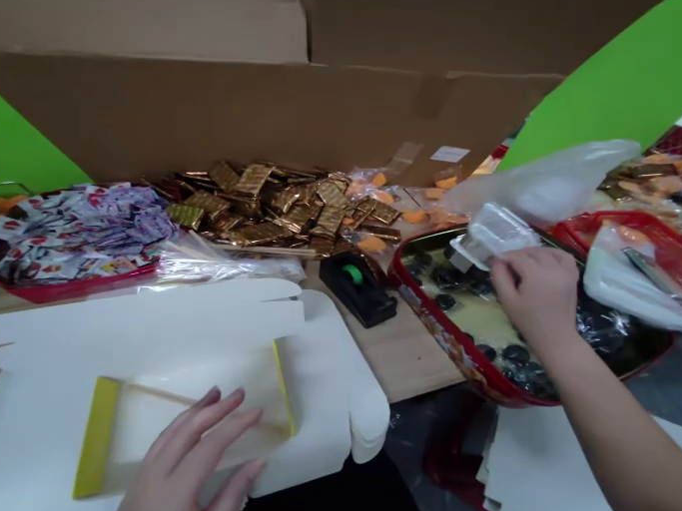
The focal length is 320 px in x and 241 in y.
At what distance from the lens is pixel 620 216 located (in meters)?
0.715

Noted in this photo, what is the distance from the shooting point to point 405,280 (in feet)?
1.668

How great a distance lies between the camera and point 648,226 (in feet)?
2.218

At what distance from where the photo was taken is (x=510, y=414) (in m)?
0.485

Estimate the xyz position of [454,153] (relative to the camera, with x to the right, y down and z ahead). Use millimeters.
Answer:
(242, -288, 648)

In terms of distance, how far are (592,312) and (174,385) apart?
2.061 ft

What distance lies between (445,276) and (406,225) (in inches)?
6.61

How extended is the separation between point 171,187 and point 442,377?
63.9cm

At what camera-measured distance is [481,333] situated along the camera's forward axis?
1.659ft

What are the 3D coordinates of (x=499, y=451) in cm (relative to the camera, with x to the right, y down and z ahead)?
(22.3, 36.2, 45.4)

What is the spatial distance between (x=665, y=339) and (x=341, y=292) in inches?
19.04

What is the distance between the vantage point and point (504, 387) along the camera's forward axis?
387 mm

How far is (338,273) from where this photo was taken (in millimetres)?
504

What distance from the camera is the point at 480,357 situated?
16.02 inches

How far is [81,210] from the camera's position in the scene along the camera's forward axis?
551 millimetres

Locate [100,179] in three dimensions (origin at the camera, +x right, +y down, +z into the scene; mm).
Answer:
(-489, -206, 644)
